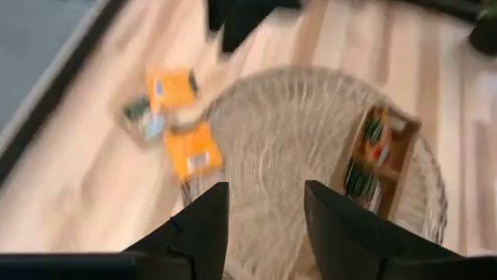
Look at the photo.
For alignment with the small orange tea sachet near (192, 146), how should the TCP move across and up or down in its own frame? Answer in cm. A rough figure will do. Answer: left 8 centimeters / down 10 centimeters
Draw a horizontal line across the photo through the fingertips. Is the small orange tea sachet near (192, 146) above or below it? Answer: above
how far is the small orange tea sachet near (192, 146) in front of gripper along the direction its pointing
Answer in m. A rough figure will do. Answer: 0.32 meters
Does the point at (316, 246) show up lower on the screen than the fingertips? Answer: yes
